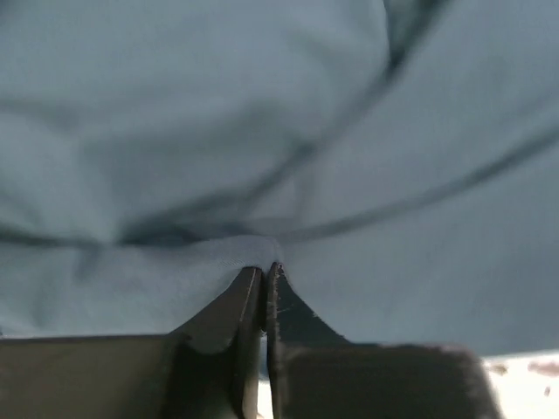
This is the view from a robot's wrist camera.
[INFO] depth of the spot at (44, 327): 0.194 m
[INFO] Euclidean distance the spot at (475, 257) to the spot at (484, 318): 0.048 m
[INFO] point-to-point distance the spot at (383, 250)–the spot at (266, 140): 0.103 m
[INFO] line length the spot at (319, 169) to the spot at (44, 327): 0.181 m
[INFO] the spot at (484, 318) distance to camera: 0.238 m
[INFO] distance camera to the spot at (319, 169): 0.192 m
